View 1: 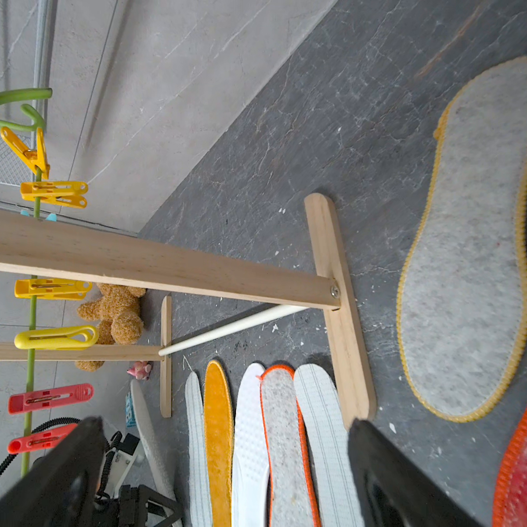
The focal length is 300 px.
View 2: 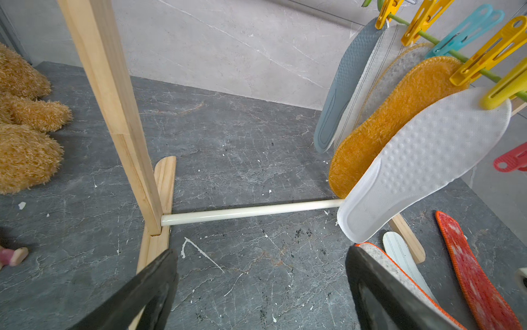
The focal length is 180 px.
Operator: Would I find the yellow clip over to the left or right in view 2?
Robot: right
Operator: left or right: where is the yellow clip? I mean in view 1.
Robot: left
